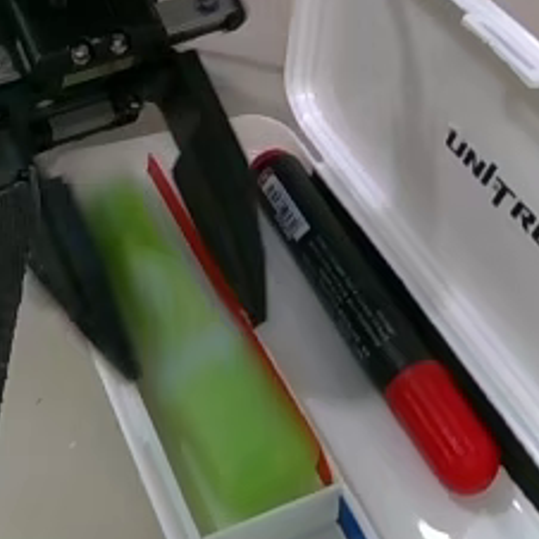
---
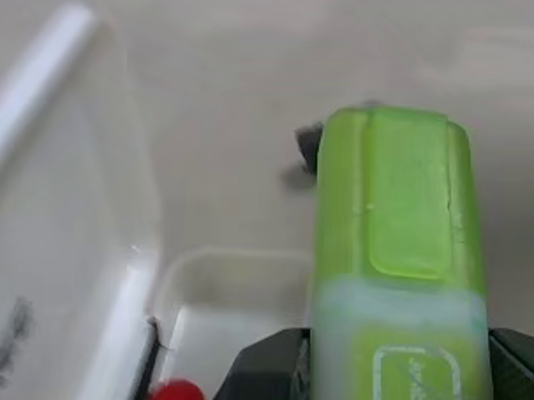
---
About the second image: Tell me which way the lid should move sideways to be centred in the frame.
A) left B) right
A)
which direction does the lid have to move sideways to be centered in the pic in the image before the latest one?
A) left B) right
A)
